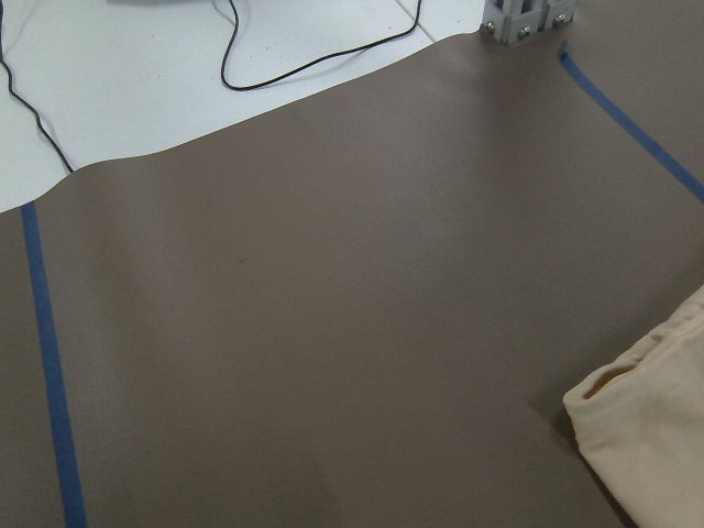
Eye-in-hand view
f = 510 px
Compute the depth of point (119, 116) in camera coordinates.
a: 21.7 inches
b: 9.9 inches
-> a
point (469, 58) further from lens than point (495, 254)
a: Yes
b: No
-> a
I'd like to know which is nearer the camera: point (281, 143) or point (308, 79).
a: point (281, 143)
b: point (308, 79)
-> a
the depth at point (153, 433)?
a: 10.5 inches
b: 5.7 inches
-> a
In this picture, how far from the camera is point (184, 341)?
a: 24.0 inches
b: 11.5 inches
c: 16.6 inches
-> b
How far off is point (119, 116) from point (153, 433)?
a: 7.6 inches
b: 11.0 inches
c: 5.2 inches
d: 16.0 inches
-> d
